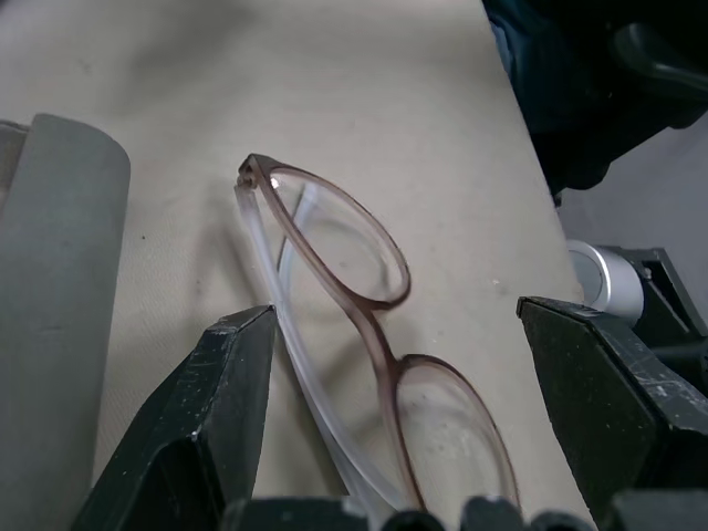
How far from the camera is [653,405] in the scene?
2.41 inches

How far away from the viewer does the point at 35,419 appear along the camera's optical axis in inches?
3.32

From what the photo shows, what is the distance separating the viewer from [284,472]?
10.9 cm

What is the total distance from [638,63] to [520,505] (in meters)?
0.430

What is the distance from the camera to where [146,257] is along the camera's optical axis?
12.9 cm

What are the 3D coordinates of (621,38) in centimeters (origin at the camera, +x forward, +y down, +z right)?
(40.5, -21.9, 25.4)

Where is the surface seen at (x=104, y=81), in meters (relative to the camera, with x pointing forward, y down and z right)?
(0.156, -0.068, -0.089)

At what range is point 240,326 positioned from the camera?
8.4 centimetres

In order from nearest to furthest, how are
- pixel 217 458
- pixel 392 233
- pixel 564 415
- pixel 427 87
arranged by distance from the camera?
pixel 217 458 → pixel 564 415 → pixel 392 233 → pixel 427 87

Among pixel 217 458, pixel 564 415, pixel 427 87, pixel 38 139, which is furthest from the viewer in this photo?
pixel 427 87

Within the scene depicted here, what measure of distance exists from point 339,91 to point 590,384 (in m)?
0.150

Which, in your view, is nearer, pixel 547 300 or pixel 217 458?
pixel 217 458

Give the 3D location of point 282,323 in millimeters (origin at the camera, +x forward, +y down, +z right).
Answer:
(129, 16, -20)

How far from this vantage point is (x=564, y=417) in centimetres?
8.5

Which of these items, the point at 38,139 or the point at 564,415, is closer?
the point at 564,415

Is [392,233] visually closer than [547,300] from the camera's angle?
No

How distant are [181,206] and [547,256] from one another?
0.131 metres

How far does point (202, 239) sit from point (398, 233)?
0.066 m

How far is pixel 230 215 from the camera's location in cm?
14.2

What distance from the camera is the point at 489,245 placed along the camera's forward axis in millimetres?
161

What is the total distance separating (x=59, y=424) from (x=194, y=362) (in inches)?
1.54

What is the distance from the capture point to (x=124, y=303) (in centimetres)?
12.1

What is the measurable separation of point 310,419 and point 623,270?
0.893ft
